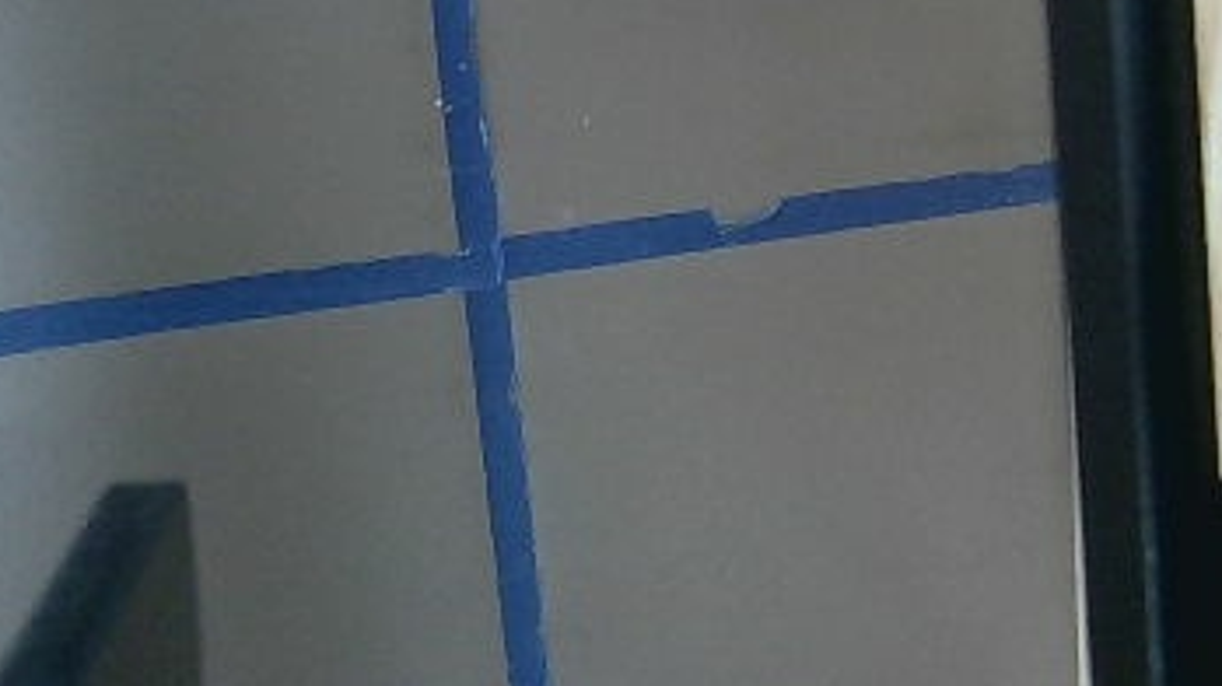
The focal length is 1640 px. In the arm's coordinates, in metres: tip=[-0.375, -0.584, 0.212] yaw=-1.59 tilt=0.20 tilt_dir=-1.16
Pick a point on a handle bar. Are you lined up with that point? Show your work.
Handle bar: pixel (1132, 348)
Spot straight below the gripper: (472, 195)
Gap right in the picture: about 0.031 m
Gap up in the picture: about 0.024 m, ignoring height (the point only appears below the landing spot because of the viewpoint)
Picture right, in the arm's axes = (cos(yaw), sin(yaw)) = (cos(-1.59), sin(-1.59)) = (-0.019, -1.000)
Picture up, in the arm's axes = (-sin(yaw), cos(yaw)) = (1.000, -0.019)
Move = gap right * picture right + gap up * picture up = 0.031 * (-0.019, -1.000) + 0.024 * (1.000, -0.019) = (0.023, -0.031) m
Goal = tip + move = (-0.375, -0.584) + (0.023, -0.031) = (-0.352, -0.615) m
Distance to move = sqrt(0.023^2 + (-0.031)^2) = 0.039 m
Lined up (within 0.02 m)? 0.039 >= 0.02, so no
